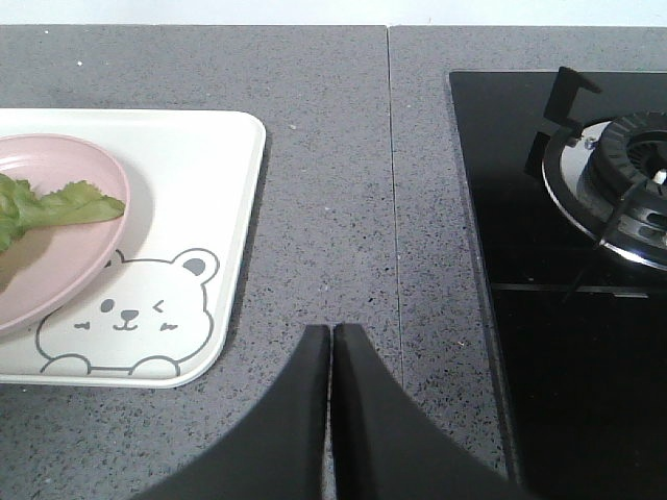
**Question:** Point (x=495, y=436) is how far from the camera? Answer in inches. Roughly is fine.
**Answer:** 12

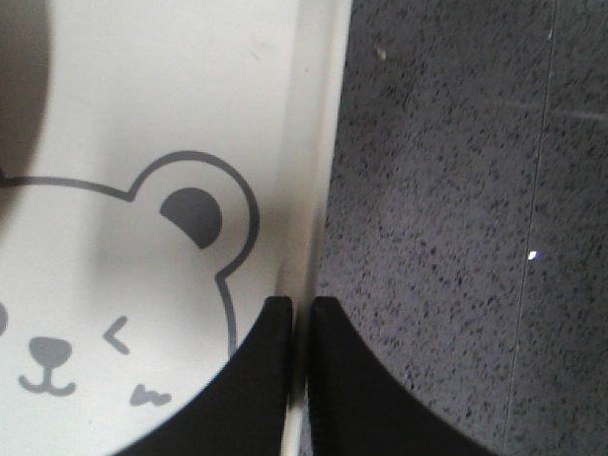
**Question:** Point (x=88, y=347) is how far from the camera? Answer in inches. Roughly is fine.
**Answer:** 6

